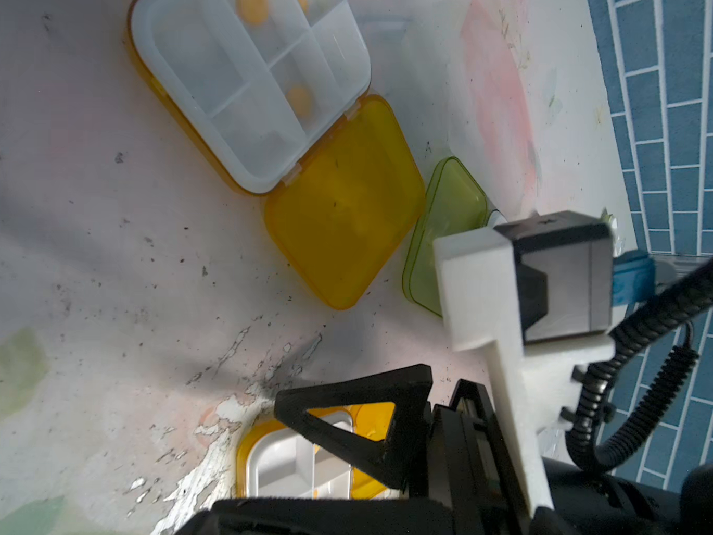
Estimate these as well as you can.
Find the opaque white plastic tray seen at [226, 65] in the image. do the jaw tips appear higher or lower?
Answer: lower
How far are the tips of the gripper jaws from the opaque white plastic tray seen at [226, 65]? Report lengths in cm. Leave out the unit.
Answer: 16.5
